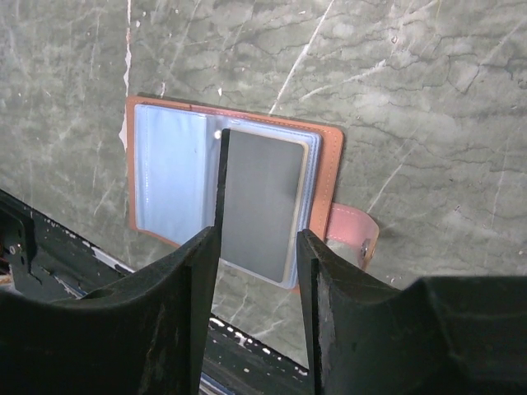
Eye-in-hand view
What does the dark grey card measure lengthwise (centimeters)? Number only. Answer: 8.5
